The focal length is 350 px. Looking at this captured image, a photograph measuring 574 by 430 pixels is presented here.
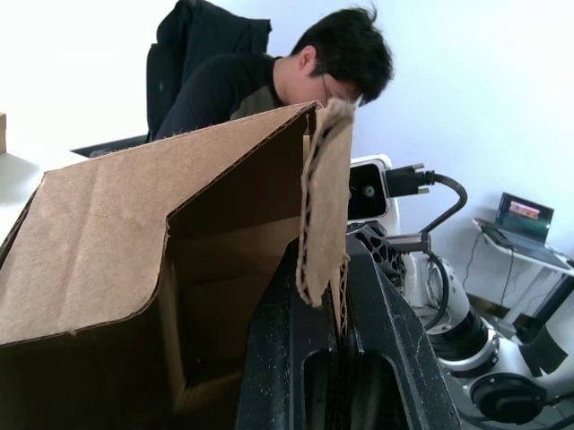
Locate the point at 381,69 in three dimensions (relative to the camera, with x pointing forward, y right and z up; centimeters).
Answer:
(83.9, 22.4, 34.0)

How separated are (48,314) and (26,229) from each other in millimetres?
32

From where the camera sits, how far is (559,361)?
0.328 m

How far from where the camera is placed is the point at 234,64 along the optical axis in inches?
34.77

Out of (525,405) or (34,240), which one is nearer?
(34,240)

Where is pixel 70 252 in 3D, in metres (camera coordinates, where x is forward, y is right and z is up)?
(0.081, -0.050, -0.009)

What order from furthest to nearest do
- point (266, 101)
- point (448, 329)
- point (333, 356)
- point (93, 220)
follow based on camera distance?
point (266, 101)
point (448, 329)
point (93, 220)
point (333, 356)

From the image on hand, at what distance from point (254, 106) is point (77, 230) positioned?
84.8 centimetres

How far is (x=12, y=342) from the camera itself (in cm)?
6.9

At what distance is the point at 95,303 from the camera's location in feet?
0.230

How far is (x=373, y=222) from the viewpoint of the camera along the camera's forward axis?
0.246 metres

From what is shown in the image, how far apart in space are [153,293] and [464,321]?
33.6 cm

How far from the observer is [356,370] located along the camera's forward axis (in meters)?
0.062

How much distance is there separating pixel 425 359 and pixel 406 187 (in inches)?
7.95

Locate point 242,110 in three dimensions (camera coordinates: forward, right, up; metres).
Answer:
(0.884, -0.112, 0.254)

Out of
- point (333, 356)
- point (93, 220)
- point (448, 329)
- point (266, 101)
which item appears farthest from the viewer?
point (266, 101)

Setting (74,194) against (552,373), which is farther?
(552,373)

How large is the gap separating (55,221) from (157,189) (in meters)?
0.031

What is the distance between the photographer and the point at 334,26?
2.763ft

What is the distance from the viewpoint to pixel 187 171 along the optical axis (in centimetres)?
8.2

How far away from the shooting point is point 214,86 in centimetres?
87.4

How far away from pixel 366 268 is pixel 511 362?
0.364 metres

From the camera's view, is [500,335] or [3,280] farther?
[500,335]
